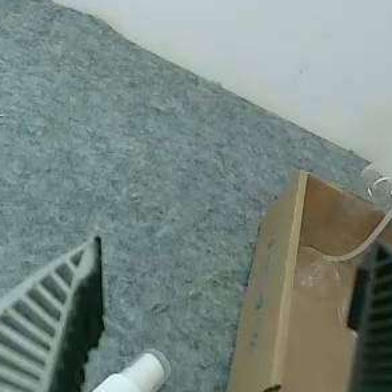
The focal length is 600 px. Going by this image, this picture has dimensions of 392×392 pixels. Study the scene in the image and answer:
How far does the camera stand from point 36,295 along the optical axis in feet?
0.357

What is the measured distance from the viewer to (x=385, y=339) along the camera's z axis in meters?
0.100

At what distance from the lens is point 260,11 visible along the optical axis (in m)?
0.533

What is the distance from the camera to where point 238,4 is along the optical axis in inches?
20.96

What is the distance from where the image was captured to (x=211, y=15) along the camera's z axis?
0.543 m

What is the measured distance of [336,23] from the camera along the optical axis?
0.524 meters

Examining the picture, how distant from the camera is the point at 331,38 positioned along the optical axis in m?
0.534

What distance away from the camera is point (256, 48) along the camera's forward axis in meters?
0.554
